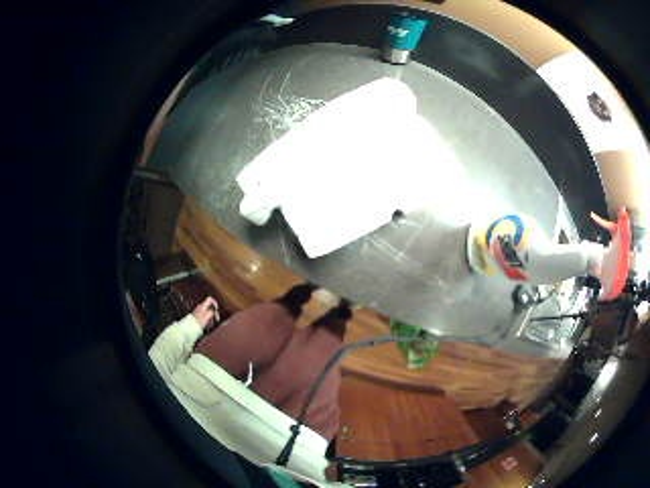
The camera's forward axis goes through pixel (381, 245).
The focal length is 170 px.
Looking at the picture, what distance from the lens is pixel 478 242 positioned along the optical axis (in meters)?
0.266
